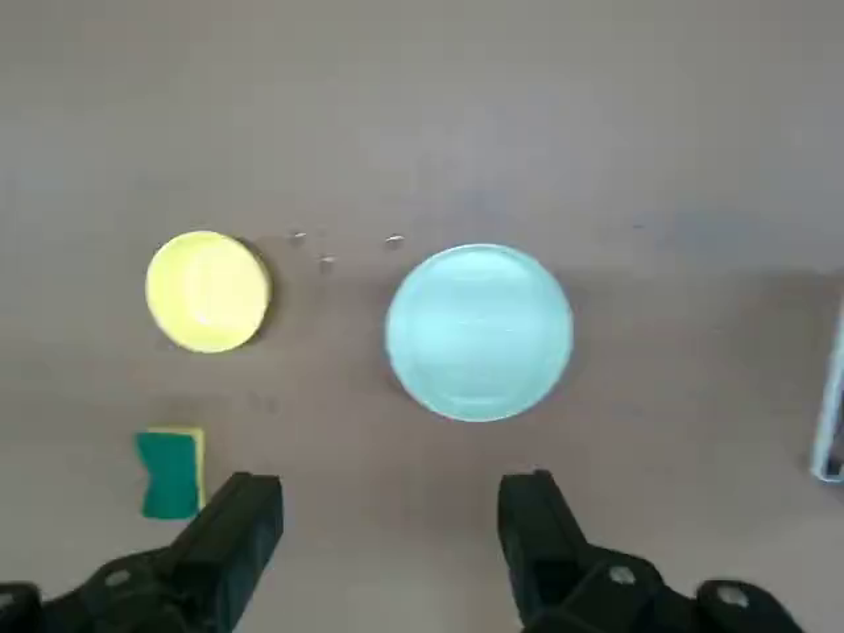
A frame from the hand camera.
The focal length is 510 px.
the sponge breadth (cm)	6.0
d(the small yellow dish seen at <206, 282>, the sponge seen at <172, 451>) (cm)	19.4
